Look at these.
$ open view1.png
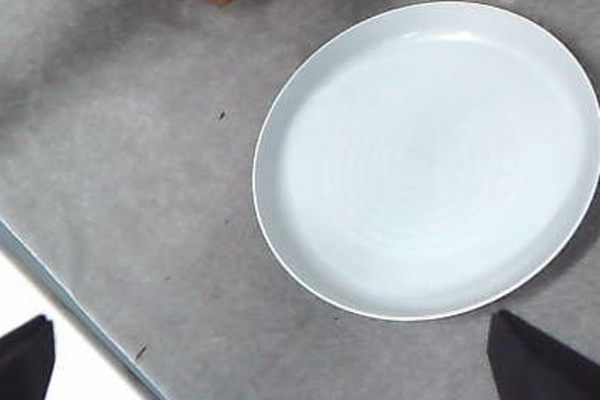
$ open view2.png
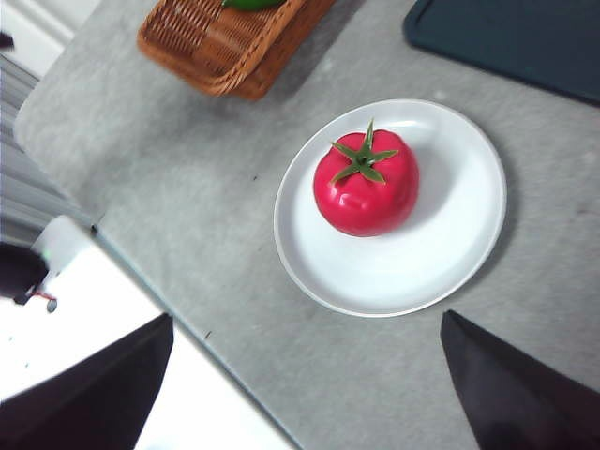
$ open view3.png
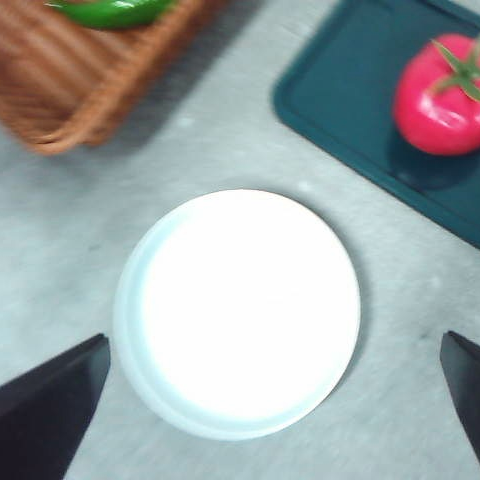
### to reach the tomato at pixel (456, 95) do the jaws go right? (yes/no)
yes

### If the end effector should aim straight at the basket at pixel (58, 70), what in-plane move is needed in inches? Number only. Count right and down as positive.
-8.1, -2.6

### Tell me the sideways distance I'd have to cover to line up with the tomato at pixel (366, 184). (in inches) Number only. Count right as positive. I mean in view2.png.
1.6

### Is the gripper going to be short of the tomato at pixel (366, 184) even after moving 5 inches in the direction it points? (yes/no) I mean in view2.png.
yes

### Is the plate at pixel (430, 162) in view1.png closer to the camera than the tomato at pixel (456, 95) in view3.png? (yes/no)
no

